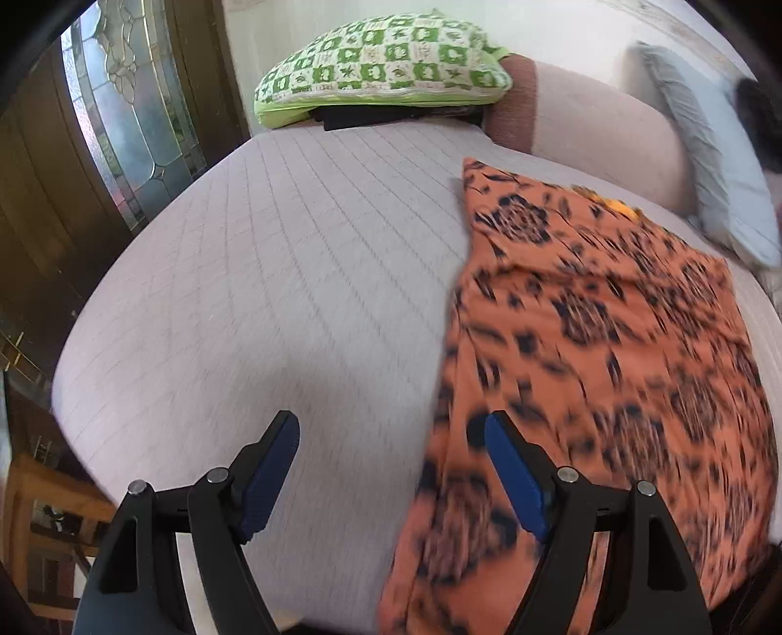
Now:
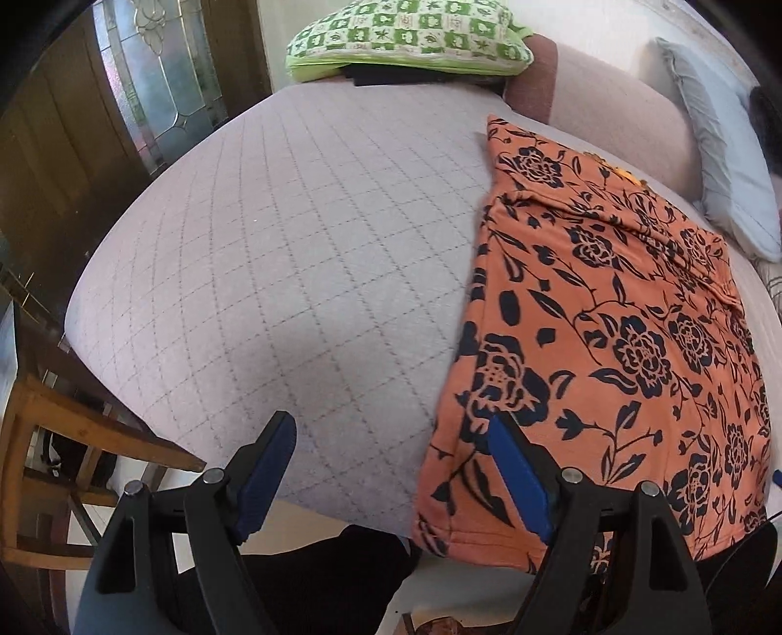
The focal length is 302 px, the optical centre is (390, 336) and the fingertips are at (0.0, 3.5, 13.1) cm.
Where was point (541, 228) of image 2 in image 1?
[524, 307]
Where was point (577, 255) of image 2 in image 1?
[566, 335]
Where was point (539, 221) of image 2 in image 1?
[521, 298]
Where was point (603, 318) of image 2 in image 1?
[593, 413]
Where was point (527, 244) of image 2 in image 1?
[506, 334]
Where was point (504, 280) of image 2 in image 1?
[475, 393]
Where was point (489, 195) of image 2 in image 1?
[464, 268]
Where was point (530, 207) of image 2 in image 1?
[512, 276]
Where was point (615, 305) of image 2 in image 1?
[608, 390]
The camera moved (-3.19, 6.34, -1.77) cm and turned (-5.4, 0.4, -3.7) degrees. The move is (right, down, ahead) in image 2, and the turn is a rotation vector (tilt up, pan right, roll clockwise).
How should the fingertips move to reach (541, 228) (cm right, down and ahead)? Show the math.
Same point in image 1: (524, 307)
Lens distortion: too large to triangulate
Estimated depth ≈ 25.1 cm
Right of the camera ≈ 14.6 cm
Down from the camera ≈ -10.4 cm
Offset = (right, down, depth) - fingertips = (14.6, -10.4, 25.1) - (0.0, 3.5, 13.1) = (14.6, -13.9, 12.0) cm
Would the fingertips close on that exact spot? no
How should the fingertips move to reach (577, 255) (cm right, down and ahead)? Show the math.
Same point in image 1: (566, 335)
Lens distortion: too large to triangulate
Estimated depth ≈ 23.7 cm
Right of the camera ≈ 17.6 cm
Down from the camera ≈ -7.6 cm
Offset = (right, down, depth) - fingertips = (17.6, -7.6, 23.7) - (0.0, 3.5, 13.1) = (17.6, -11.1, 10.6) cm
Would the fingertips close on that exact spot? no
